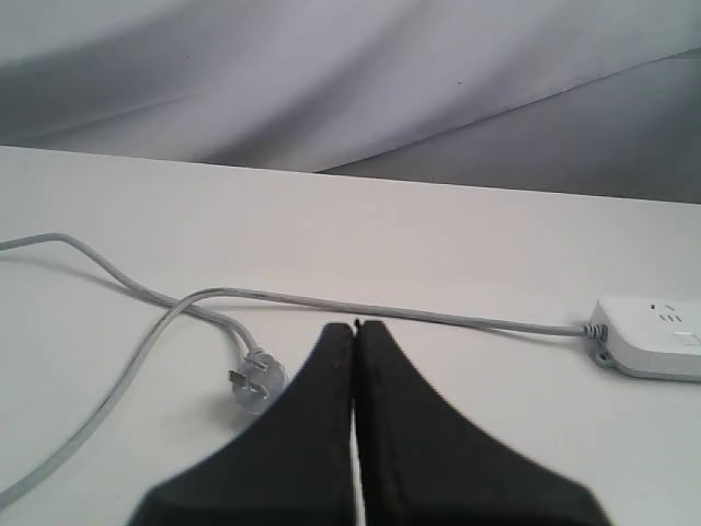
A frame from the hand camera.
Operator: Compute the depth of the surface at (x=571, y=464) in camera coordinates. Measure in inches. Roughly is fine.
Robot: 13 inches.
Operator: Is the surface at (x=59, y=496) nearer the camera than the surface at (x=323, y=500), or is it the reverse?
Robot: The surface at (x=323, y=500).
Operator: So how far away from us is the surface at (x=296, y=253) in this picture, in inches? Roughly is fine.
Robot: 20 inches.
